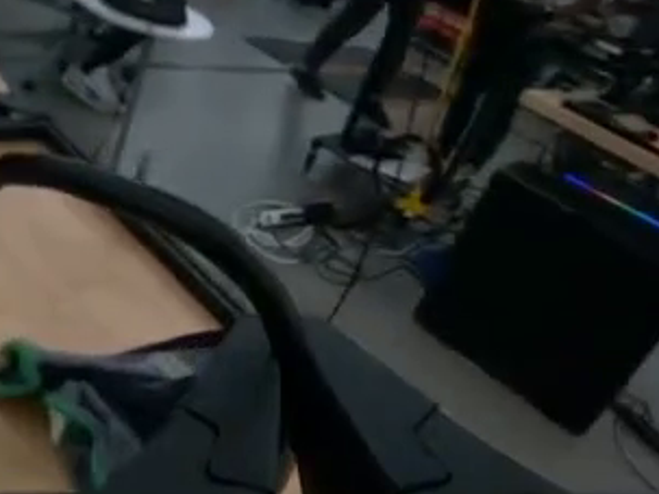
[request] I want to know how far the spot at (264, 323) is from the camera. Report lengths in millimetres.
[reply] Maybe 99 mm.
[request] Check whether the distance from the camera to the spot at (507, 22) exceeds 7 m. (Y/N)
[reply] N
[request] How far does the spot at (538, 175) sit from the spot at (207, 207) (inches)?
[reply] About 44.3 in apart.
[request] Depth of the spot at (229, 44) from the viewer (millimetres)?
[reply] It's roughly 4450 mm from the lens.
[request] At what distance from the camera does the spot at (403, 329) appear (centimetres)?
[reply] Maybe 241.0 cm.
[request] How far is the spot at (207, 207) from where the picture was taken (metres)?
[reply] The spot at (207, 207) sits about 2.581 m away.
